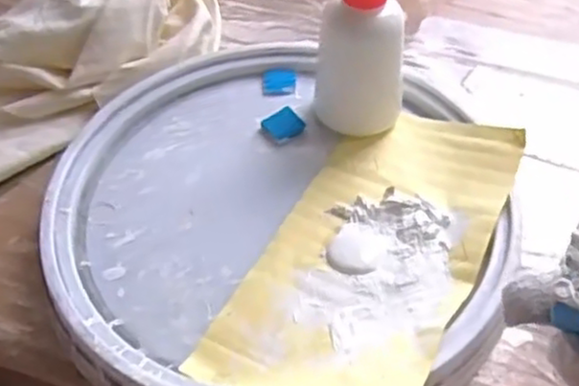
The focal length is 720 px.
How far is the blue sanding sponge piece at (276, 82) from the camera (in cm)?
54.7
